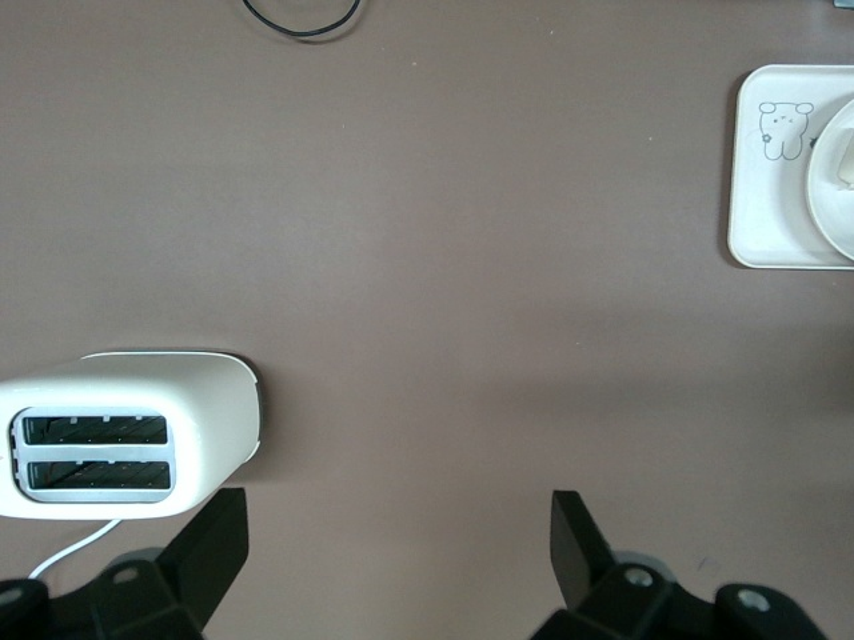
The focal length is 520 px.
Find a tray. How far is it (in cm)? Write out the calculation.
Pixel: (775, 234)
Endpoints: (791, 66), (791, 267)
Span in pixels = 267 − 66 = 201 px
True span ≈ 22.4 cm
Depth = focal length × true span ÷ span in pixels = 520 × 22.4 ÷ 201 = 58.0 cm
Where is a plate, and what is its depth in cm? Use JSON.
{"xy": [829, 194], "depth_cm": 58.4}
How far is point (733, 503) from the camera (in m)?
0.622
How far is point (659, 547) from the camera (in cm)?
62.8
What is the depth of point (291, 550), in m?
0.631
